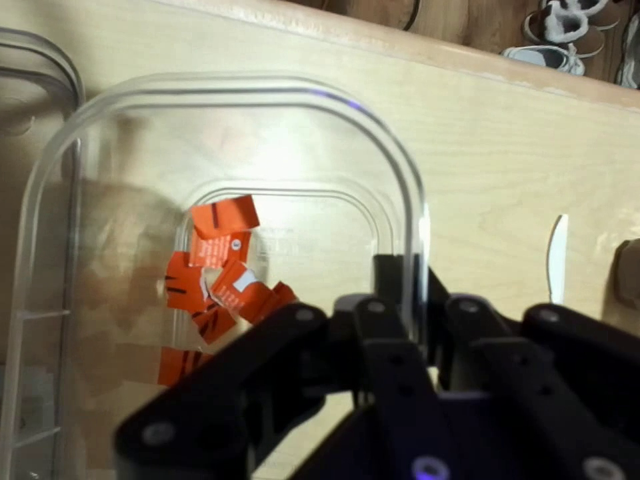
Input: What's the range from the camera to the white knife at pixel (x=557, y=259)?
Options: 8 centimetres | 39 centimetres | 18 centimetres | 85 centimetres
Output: 39 centimetres
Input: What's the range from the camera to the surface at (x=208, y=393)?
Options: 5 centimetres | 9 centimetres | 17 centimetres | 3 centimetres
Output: 9 centimetres
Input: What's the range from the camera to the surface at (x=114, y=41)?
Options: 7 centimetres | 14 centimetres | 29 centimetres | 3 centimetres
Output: 29 centimetres
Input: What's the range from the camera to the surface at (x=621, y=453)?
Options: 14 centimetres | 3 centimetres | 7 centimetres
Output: 7 centimetres
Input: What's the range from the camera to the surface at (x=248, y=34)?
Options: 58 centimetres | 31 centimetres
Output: 31 centimetres
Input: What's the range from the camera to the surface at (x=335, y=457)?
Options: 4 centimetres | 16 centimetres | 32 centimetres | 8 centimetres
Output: 8 centimetres
